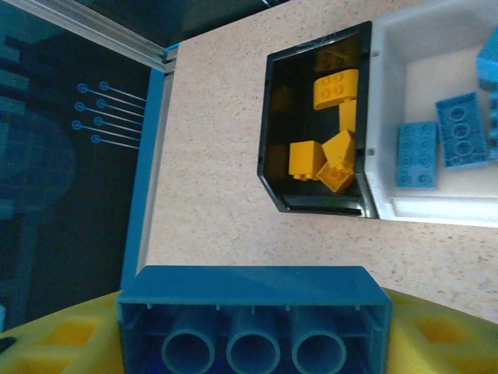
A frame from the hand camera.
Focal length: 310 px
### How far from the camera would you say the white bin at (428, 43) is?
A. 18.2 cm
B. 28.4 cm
B

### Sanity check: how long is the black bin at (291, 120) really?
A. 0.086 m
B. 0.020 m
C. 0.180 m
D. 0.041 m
C

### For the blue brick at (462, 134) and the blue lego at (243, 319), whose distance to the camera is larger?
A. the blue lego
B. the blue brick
B

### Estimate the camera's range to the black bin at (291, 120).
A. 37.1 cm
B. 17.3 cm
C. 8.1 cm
A

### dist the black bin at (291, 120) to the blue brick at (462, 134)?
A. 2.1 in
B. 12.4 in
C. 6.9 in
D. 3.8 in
C

